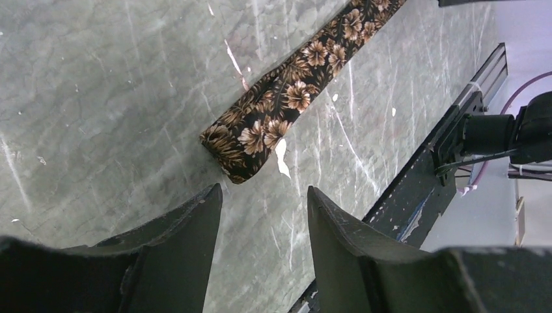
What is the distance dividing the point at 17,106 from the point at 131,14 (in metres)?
0.073

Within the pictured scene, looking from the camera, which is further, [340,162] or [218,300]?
[340,162]

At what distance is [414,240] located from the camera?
0.377 m

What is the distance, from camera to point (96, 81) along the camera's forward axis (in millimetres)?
146

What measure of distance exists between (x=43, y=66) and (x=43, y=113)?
2.3 cm

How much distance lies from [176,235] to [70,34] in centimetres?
12.4

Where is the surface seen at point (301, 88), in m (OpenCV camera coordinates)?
(0.020, -0.053, 0.215)

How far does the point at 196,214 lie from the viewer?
0.336 ft

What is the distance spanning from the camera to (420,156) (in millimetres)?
381

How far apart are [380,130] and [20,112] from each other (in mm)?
302

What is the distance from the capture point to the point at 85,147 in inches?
5.73

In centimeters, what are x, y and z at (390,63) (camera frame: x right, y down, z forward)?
(13.1, -10.8, 31.9)

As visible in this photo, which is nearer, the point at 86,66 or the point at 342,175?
the point at 86,66

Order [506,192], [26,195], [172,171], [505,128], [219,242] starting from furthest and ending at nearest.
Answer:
[506,192] > [505,128] > [219,242] > [172,171] > [26,195]

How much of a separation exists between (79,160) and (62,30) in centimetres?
6.4

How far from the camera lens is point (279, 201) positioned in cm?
23.1

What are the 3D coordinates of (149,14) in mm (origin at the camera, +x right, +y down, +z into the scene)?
(-72, -82, 160)

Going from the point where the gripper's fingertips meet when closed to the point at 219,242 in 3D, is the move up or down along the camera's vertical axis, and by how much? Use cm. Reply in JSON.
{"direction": "down", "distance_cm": 4.2}

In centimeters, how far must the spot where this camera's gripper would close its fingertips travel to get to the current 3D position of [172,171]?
6.4

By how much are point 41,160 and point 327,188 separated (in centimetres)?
21.2

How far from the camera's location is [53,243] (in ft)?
0.459

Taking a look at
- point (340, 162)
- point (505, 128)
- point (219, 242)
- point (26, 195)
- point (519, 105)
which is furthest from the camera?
point (519, 105)

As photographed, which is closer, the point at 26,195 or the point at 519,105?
the point at 26,195

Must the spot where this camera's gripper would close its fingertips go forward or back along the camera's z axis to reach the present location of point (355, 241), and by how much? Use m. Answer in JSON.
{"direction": "back", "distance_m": 0.073}

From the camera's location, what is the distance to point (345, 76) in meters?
0.272

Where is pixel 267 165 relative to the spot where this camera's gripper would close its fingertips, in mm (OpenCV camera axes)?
(0, -11, 71)

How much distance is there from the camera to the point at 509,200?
0.713 metres
